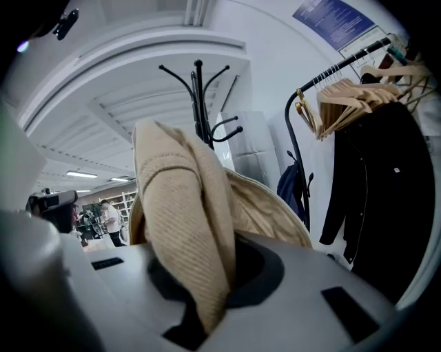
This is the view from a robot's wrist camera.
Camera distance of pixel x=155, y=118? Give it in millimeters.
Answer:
1623
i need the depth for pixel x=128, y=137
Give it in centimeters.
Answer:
166.9
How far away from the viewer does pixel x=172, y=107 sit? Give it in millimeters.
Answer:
1523
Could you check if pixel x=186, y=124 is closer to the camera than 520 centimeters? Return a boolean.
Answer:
True
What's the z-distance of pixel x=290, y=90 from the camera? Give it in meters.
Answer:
0.515
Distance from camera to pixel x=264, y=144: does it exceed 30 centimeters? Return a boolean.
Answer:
True
